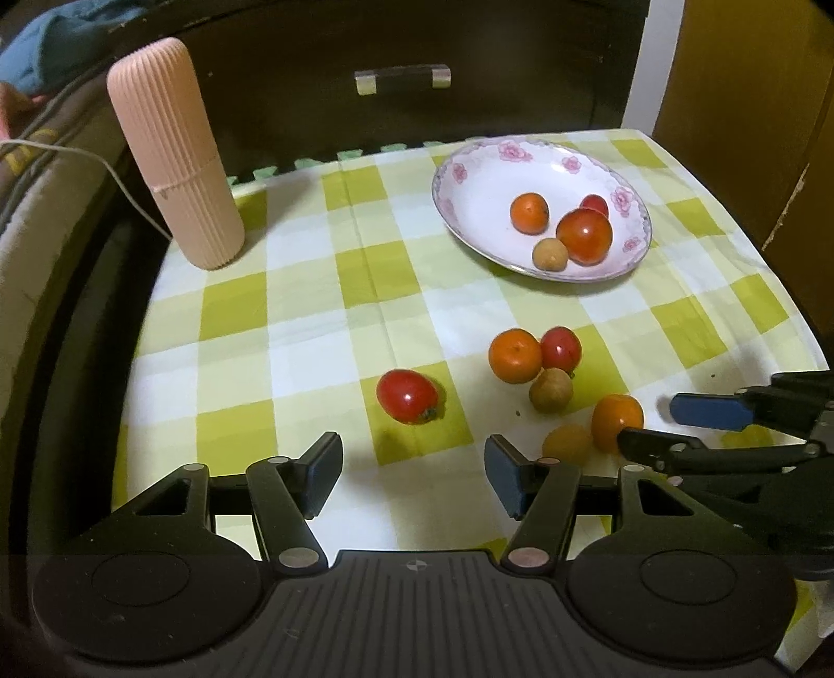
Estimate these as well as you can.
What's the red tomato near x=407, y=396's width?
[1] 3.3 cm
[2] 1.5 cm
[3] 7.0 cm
[1] 3.3 cm
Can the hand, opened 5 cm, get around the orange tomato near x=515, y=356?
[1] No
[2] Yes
[2] Yes
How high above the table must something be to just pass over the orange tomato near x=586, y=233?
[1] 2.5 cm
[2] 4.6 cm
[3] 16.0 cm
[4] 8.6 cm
[2] 4.6 cm
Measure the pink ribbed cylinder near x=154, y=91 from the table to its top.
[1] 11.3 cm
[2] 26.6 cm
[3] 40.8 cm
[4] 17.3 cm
[4] 17.3 cm
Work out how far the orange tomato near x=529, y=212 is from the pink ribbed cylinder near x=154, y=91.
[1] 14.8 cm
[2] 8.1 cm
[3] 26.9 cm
[3] 26.9 cm
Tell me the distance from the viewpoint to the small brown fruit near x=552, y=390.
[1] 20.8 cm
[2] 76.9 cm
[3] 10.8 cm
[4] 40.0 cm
[1] 20.8 cm
